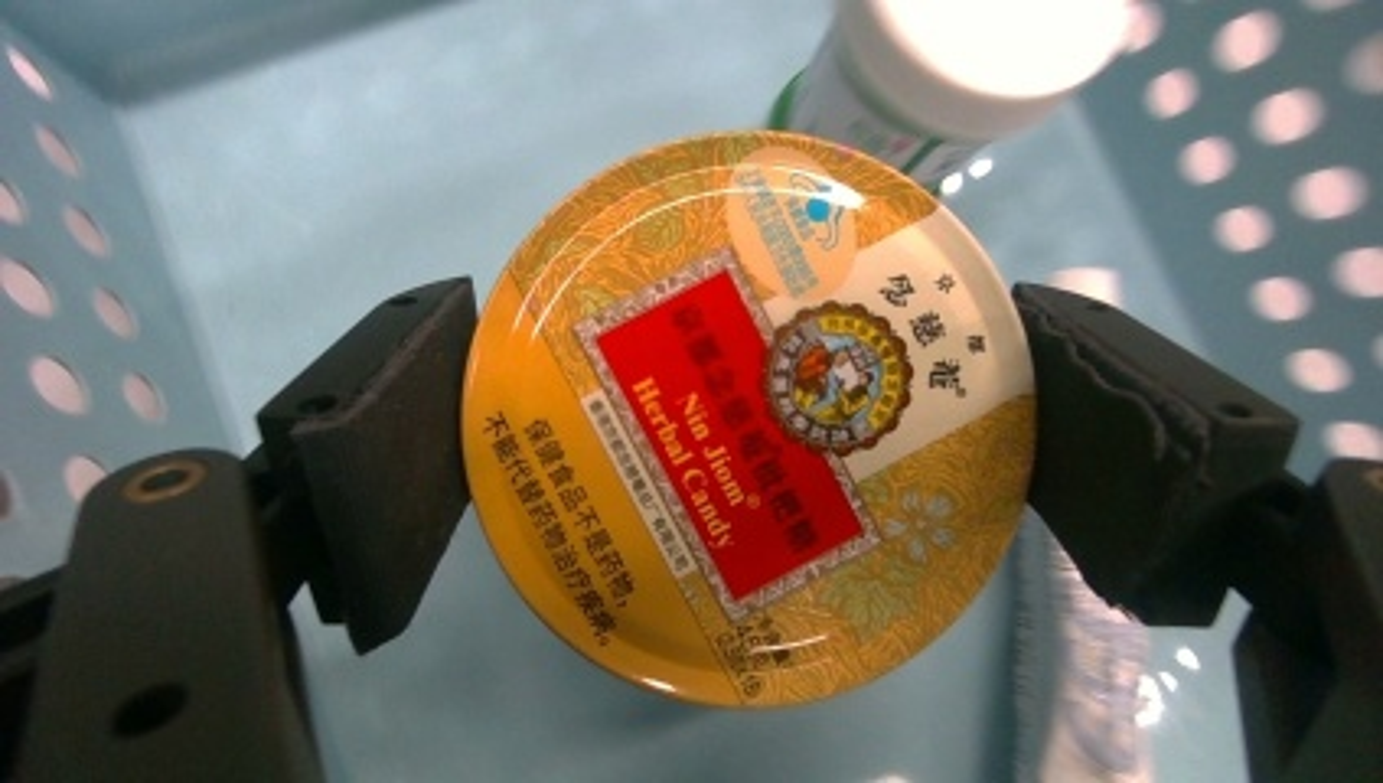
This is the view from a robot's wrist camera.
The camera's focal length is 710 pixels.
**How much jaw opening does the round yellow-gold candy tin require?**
6 centimetres

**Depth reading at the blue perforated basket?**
11 centimetres

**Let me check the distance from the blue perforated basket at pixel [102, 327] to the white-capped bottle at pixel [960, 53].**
13 centimetres

